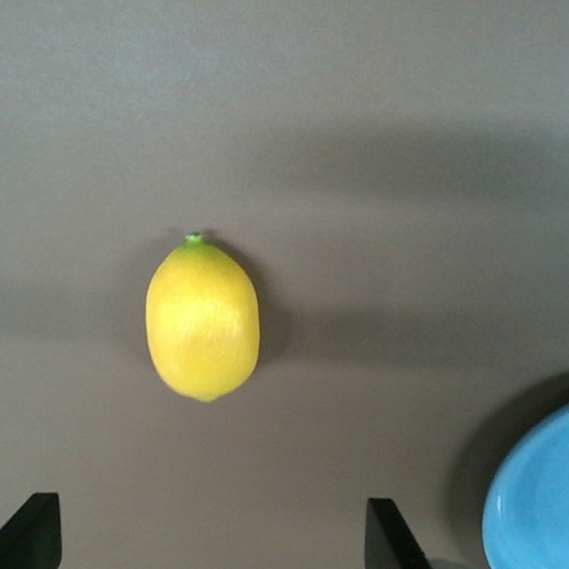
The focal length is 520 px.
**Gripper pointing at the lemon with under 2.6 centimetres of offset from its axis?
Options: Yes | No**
No

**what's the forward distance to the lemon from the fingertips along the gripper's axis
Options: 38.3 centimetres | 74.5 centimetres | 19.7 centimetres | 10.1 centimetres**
10.1 centimetres

